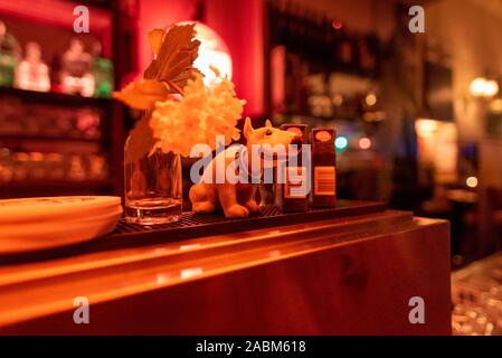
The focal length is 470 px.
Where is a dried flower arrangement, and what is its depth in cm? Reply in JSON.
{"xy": [173, 111], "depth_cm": 51.2}
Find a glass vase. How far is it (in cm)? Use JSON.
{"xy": [153, 189], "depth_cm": 59.1}
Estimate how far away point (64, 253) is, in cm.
46.6
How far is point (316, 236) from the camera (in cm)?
58.9
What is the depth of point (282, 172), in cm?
66.5
